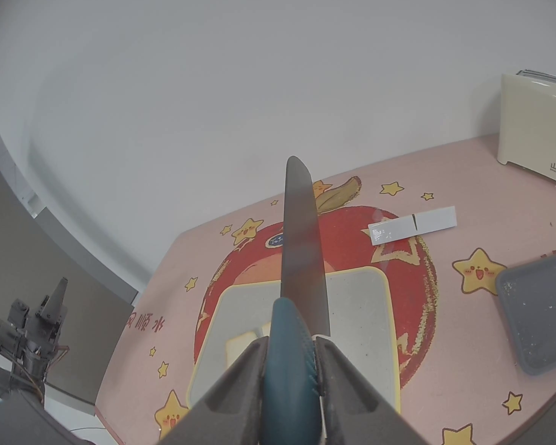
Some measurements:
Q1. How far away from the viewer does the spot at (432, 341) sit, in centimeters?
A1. Close to 12.7 centimetres.

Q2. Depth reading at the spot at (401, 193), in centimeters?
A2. It's roughly 29.0 centimetres from the lens.

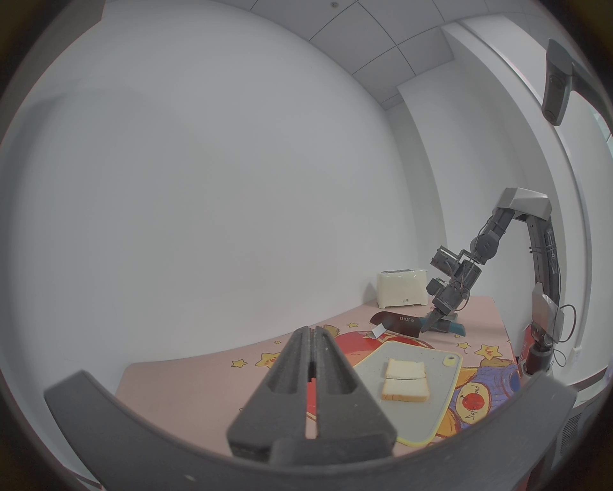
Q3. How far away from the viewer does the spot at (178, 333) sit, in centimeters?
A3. Close to 31.3 centimetres.

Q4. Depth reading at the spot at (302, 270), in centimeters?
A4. It's roughly 57.3 centimetres from the lens.

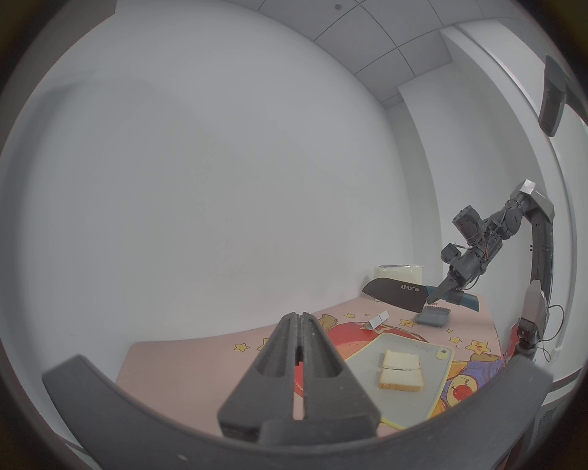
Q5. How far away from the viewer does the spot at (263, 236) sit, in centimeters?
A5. Close to 48.8 centimetres.

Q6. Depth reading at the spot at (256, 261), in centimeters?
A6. It's roughly 46.8 centimetres from the lens.

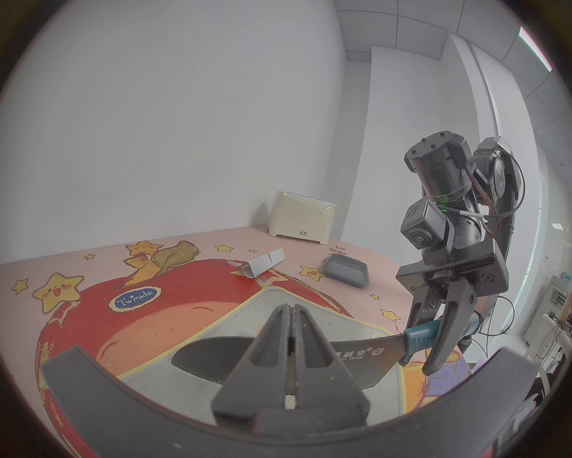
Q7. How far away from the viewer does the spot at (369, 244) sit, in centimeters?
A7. Close to 125.5 centimetres.

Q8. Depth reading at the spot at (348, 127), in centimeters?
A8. It's roughly 132.8 centimetres from the lens.

